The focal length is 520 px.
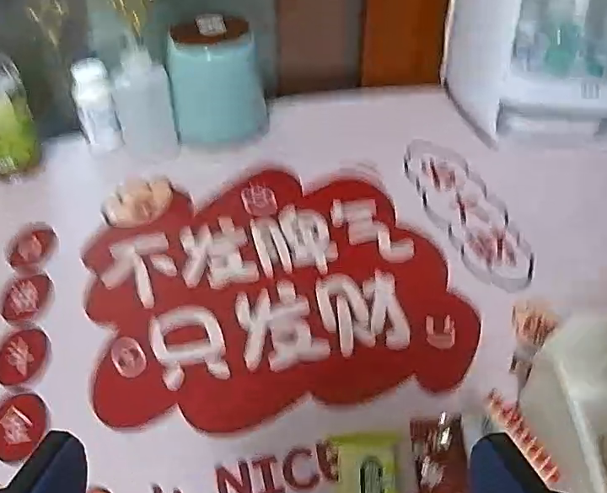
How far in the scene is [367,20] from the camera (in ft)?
2.144

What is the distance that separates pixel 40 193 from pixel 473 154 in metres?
0.511

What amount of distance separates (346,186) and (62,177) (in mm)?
327

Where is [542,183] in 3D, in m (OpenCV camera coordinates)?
(0.283, -0.080, 0.569)

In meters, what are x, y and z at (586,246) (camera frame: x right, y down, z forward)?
(0.302, -0.006, 0.497)

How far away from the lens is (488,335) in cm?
41.2

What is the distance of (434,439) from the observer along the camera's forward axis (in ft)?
1.113

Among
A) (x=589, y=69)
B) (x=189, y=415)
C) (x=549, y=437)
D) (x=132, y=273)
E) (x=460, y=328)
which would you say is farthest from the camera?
(x=589, y=69)

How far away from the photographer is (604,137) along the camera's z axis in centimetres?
62.2

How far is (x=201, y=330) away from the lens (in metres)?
0.410

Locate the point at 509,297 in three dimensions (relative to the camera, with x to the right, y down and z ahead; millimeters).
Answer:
(187, 43, 443)

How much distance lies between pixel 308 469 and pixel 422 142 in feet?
1.396

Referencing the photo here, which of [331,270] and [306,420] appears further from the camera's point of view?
[331,270]

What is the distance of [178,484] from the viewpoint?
31.7cm

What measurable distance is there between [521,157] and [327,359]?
38.7cm

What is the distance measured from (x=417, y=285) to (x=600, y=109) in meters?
0.362

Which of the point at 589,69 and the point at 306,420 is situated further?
the point at 589,69

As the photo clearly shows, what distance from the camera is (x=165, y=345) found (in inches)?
15.68

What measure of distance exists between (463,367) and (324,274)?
145 millimetres

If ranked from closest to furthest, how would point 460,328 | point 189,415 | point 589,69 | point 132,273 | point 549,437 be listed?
point 549,437 < point 189,415 < point 460,328 < point 132,273 < point 589,69

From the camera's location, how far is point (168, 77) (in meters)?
0.542

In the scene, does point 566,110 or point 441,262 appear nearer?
point 441,262

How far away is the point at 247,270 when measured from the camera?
45.8 cm
